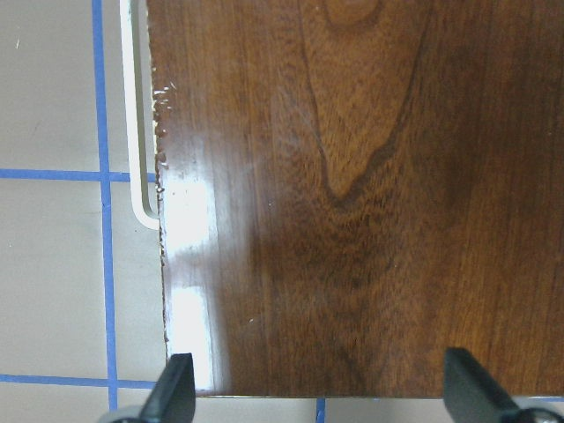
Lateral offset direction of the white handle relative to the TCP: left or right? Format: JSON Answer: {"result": "left"}
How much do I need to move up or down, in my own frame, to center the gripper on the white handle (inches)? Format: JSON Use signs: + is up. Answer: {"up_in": 1.7}
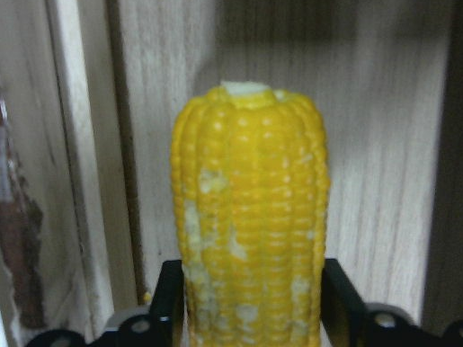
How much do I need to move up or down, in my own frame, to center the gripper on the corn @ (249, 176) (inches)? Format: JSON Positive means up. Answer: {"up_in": 1.9}
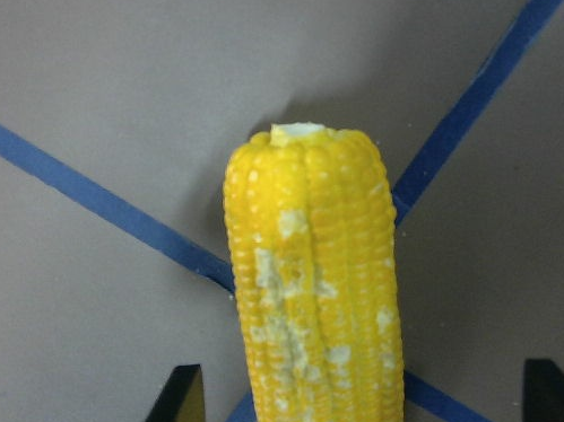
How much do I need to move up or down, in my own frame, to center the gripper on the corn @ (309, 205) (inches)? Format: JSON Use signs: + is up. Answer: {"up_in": 2.1}
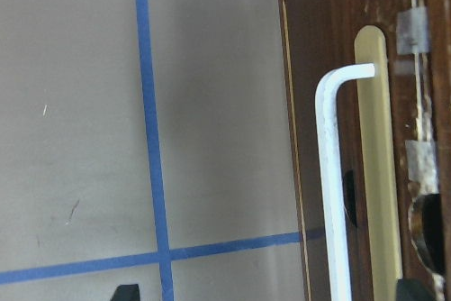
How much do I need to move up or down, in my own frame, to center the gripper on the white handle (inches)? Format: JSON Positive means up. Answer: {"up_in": -1.5}
